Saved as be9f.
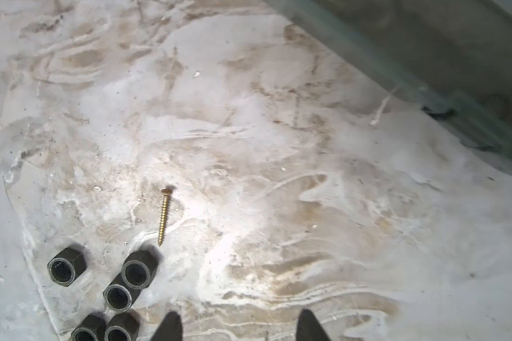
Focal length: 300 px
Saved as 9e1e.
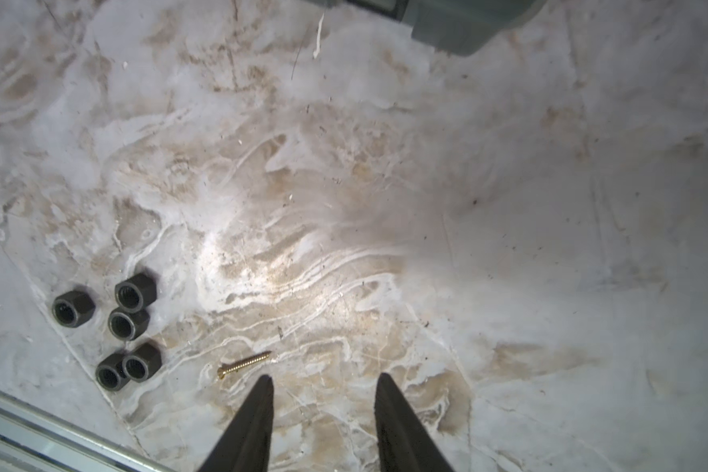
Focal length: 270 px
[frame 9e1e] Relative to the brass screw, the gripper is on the right.
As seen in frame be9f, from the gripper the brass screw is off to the left.
